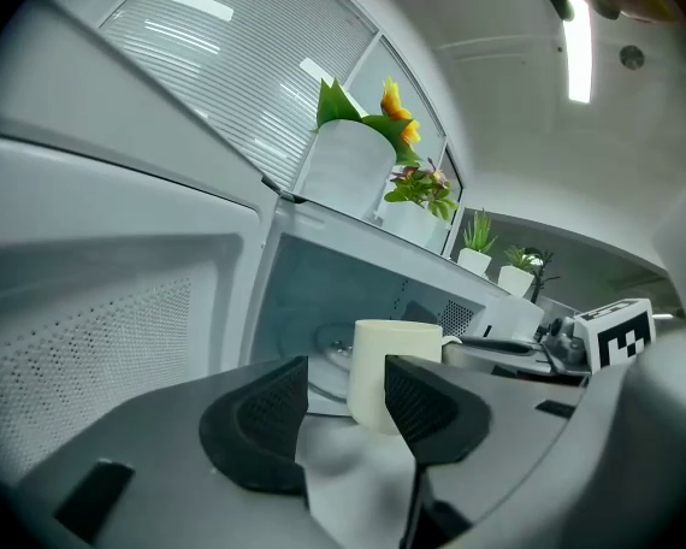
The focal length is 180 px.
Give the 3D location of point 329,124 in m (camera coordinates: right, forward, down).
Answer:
(-0.017, 0.166, -0.167)

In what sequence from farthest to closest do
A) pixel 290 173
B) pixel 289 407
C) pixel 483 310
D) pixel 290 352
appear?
pixel 290 173, pixel 290 352, pixel 483 310, pixel 289 407

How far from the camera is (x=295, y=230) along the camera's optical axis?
0.490 feet

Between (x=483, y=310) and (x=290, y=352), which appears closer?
(x=483, y=310)

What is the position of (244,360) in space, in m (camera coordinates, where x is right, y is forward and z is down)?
(-0.100, 0.165, 0.088)

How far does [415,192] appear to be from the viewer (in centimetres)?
25.0

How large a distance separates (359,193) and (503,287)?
29.4cm

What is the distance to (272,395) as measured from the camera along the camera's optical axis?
0.063m

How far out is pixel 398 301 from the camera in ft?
1.440

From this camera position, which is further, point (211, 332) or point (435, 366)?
point (211, 332)

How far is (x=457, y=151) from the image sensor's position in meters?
1.531

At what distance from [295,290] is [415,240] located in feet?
0.947

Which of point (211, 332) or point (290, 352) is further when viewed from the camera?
point (290, 352)

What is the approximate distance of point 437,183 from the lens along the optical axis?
238 mm

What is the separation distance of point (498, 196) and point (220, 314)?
9.214ft

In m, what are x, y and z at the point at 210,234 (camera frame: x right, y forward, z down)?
(-0.056, 0.066, -0.016)

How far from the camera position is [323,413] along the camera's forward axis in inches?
7.98

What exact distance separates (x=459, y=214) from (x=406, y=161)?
236.4 cm

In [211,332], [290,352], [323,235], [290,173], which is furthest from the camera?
[290,173]

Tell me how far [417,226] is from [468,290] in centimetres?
11.8

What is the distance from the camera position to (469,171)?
1850 mm

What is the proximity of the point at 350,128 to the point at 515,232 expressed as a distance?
2994mm

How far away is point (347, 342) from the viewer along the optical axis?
35.0 centimetres
